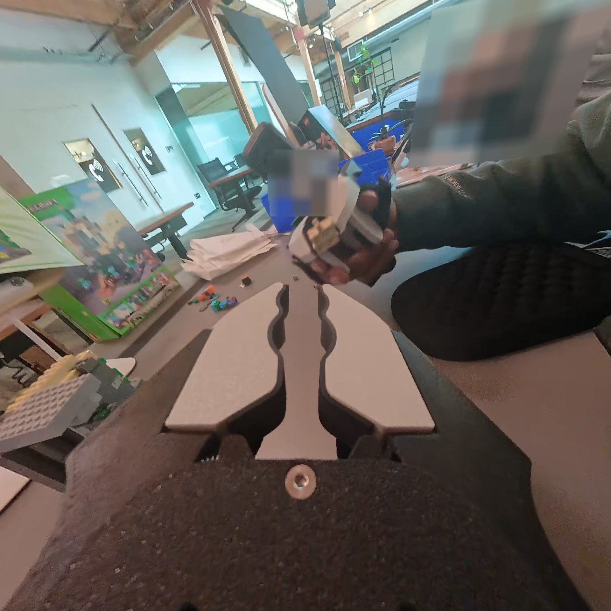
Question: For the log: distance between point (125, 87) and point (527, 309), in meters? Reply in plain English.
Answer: The direct distance between point (125, 87) and point (527, 309) works out to 6.874 meters.

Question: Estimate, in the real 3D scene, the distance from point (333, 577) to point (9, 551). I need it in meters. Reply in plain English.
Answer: Point (333, 577) and point (9, 551) sit about 0.368 meters from each other.

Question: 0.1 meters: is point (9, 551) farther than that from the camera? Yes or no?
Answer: Yes

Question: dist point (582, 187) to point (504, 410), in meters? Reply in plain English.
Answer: In the real scene, point (582, 187) and point (504, 410) are separated by 0.220 meters, point to point.

